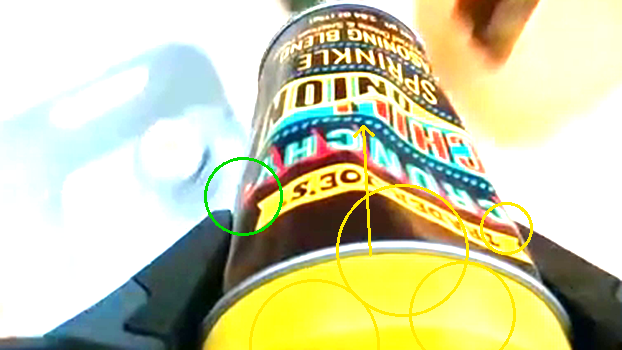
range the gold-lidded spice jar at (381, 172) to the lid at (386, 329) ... 1.0 inches
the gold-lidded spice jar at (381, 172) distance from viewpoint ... 2.8 inches
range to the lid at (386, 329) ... 2.1 inches
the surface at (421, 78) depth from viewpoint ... 4.2 inches
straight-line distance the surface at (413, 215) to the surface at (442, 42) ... 11.3 inches
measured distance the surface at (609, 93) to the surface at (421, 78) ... 12.1 inches
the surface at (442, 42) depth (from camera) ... 12.9 inches
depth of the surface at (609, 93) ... 13.9 inches
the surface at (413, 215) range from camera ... 2.5 inches
